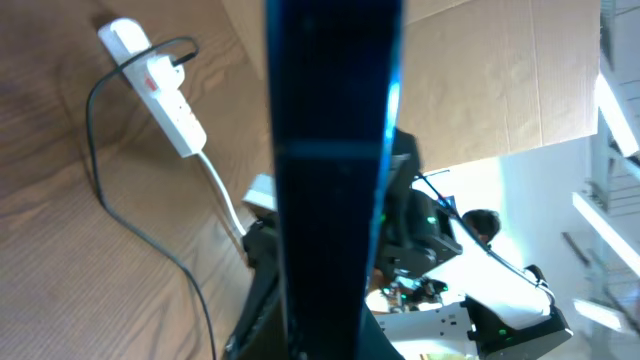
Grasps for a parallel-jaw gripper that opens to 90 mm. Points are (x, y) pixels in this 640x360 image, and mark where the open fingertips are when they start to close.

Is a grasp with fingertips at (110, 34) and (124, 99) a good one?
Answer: No

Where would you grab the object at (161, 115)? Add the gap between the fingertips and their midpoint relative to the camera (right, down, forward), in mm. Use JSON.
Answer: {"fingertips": [[179, 41], [192, 99]], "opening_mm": 89, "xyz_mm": [-199, -161, 471]}

